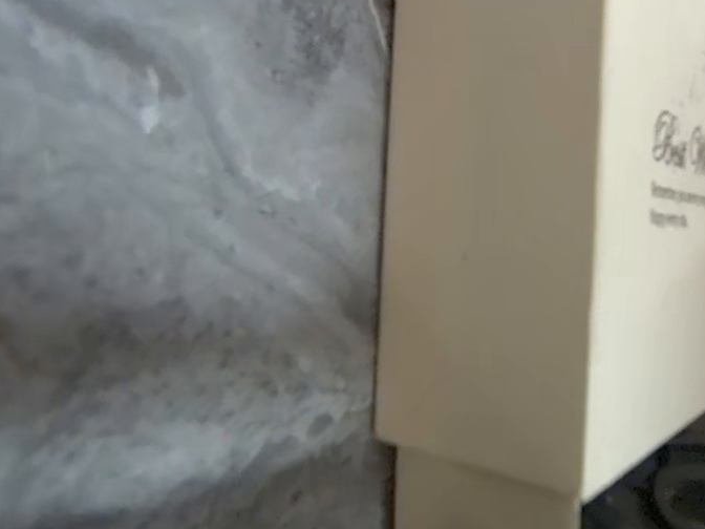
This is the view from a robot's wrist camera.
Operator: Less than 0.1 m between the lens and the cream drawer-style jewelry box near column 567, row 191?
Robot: yes
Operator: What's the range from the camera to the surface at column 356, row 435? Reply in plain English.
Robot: In camera coordinates, the surface at column 356, row 435 has a depth of 0.110 m.
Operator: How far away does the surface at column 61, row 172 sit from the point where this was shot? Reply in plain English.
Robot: The surface at column 61, row 172 appears at a camera distance of 0.078 m.
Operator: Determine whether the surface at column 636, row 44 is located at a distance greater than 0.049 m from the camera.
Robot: yes
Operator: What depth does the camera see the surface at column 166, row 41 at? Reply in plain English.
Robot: Relative to the camera, the surface at column 166, row 41 sits at a depth of 0.084 m.
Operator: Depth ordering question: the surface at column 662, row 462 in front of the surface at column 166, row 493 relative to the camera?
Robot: no
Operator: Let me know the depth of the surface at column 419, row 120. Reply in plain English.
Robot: The surface at column 419, row 120 lies at roughly 0.103 m from the camera.
